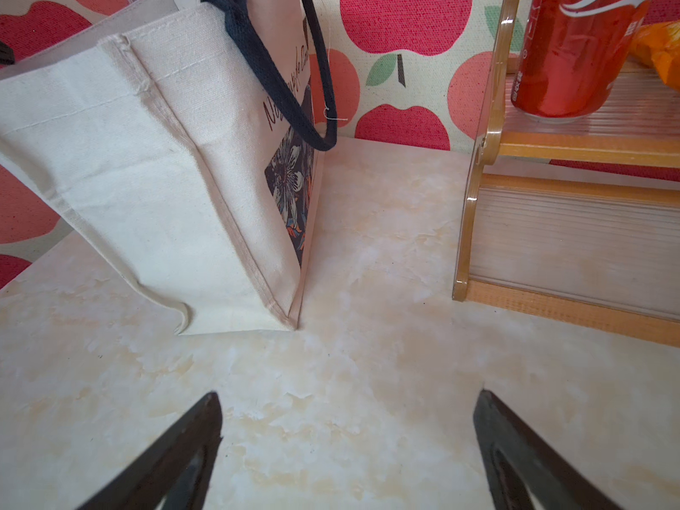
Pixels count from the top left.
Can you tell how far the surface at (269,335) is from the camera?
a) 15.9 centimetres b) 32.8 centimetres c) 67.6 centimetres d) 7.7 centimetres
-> b
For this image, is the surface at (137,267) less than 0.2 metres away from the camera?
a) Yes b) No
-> b
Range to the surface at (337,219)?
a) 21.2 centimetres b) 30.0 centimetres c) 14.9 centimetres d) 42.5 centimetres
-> d
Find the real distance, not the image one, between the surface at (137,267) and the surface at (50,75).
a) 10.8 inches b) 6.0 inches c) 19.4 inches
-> b
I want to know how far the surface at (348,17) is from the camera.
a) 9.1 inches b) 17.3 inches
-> b
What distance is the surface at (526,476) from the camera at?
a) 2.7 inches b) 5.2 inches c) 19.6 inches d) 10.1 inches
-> a
